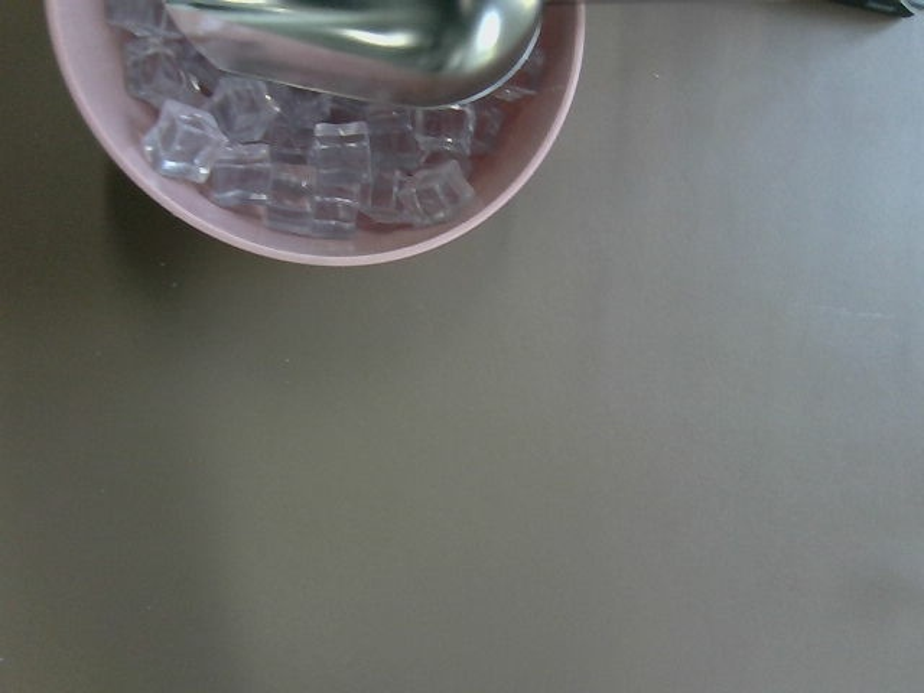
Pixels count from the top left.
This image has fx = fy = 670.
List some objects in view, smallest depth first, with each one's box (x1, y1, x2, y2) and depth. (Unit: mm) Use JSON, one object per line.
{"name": "pink bowl", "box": [45, 0, 585, 266], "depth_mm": 249}
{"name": "clear ice cube", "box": [143, 100, 228, 183], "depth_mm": 267}
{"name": "clear ice cube", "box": [123, 38, 205, 108], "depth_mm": 271}
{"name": "clear ice cube", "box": [208, 77, 279, 143], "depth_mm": 277}
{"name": "clear ice cube", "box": [208, 143, 273, 206], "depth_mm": 284}
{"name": "clear ice cube", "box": [269, 84, 331, 133], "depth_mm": 285}
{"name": "clear ice cube", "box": [263, 117, 313, 165], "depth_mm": 288}
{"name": "clear ice cube", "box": [309, 121, 371, 182], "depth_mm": 290}
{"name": "clear ice cube", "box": [398, 160, 475, 225], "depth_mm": 292}
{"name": "clear ice cube", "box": [367, 105, 422, 170], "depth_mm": 294}
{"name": "clear ice cube", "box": [266, 162, 312, 234], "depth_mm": 294}
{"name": "clear ice cube", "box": [414, 104, 476, 154], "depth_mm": 295}
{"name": "clear ice cube", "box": [492, 46, 546, 103], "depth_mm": 298}
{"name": "clear ice cube", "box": [308, 195, 359, 238], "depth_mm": 299}
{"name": "clear ice cube", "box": [361, 170, 413, 224], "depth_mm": 299}
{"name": "clear ice cube", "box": [471, 98, 505, 156], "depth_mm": 311}

